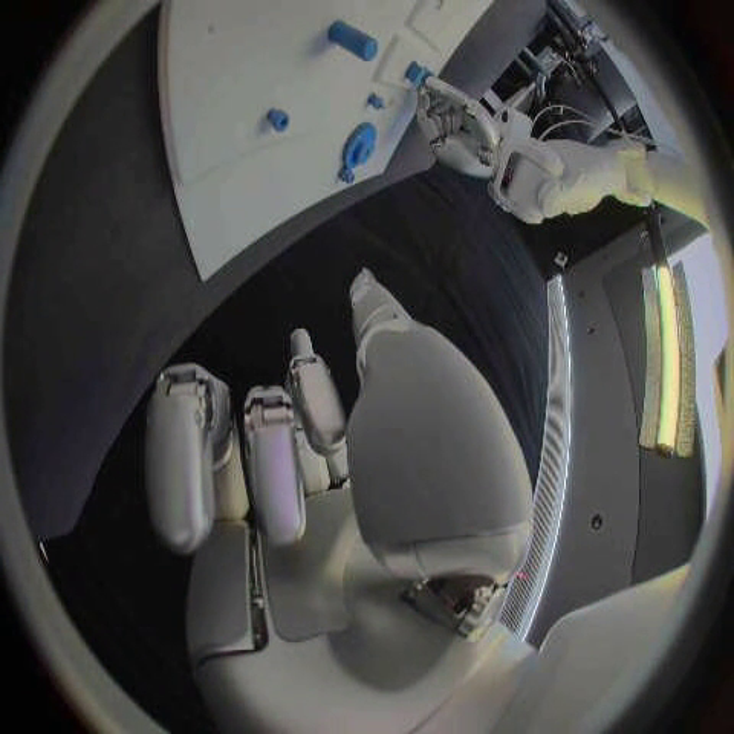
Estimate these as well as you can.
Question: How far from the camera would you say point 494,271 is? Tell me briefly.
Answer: 48 inches from the camera.

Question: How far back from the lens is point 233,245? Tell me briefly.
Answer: About 8 inches.

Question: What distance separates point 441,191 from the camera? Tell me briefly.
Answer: Around 45 inches.

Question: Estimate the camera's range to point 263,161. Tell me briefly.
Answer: Roughly 6 inches from the viewpoint.

